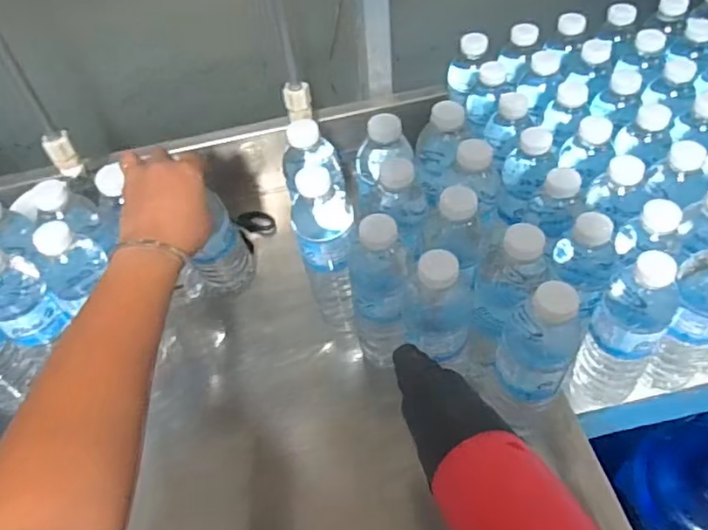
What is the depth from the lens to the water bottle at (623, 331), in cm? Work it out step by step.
Opposite edges: (666, 253), (578, 412)
Physical size across the line of sight ≈ 17.1 cm
Size in pixels = sqrt((666 - 578)^2 + (412 - 253)^2) = 182 px
Focal length ≈ 600 px
Depth = focal length * physical size / size in pixels = 600 * 17.1 / 182 = 56.4 cm
